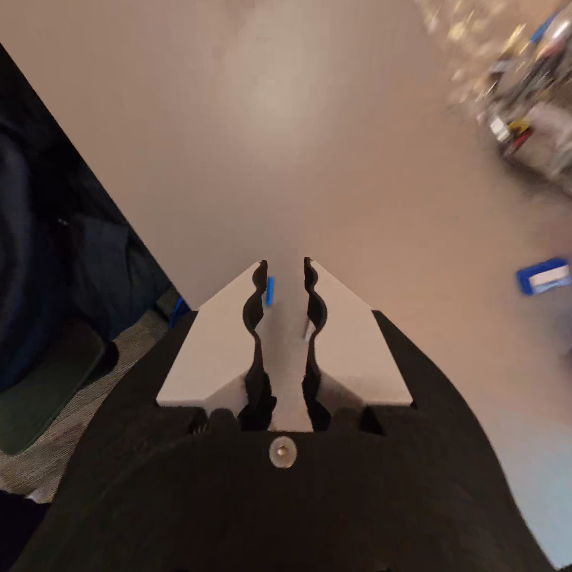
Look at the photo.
In camera coordinates, pixel (29, 19) has a depth of 7.5 inches.
Relative to the camera, pixel (419, 271) sits at a depth of 8.0 inches.
Between pixel (59, 90) and pixel (21, 85), the more distant from the lens is pixel (21, 85).
Pixel (183, 238) is at a depth of 8.2 inches.
Pixel (471, 306) has a depth from the camera of 8.0 inches.
